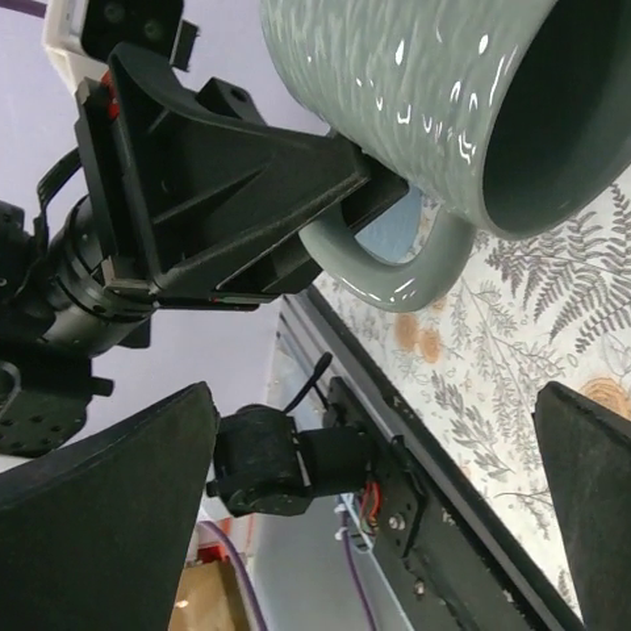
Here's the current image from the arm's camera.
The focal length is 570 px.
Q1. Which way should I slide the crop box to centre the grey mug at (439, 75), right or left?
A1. Right

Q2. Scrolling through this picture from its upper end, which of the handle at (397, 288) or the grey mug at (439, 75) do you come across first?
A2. The grey mug

